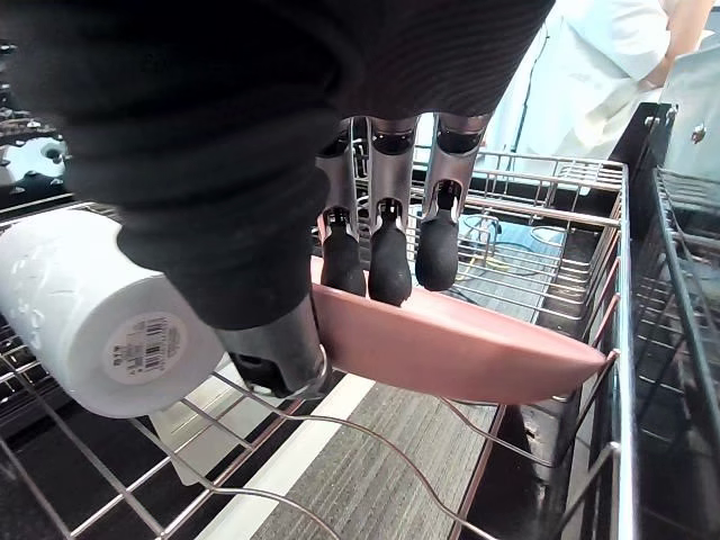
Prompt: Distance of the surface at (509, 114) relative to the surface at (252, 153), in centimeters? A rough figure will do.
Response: Close to 128 centimeters.

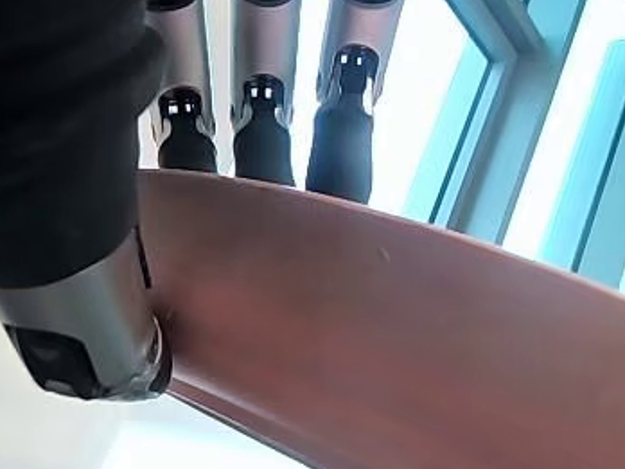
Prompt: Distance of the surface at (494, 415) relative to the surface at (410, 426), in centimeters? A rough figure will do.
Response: Close to 1 centimeter.

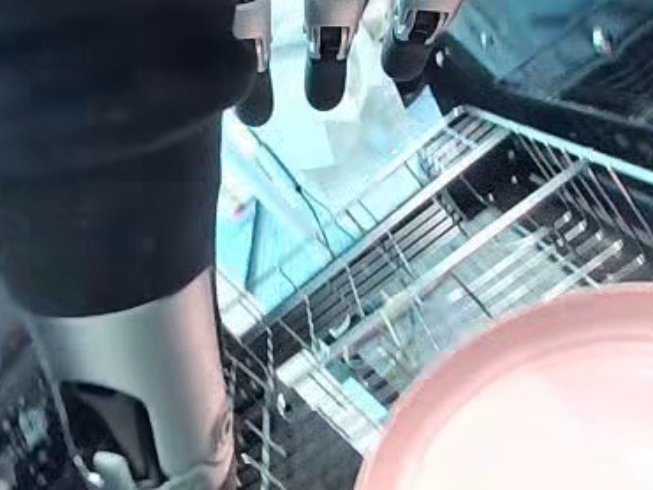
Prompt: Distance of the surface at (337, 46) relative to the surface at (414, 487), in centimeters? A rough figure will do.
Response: Close to 20 centimeters.

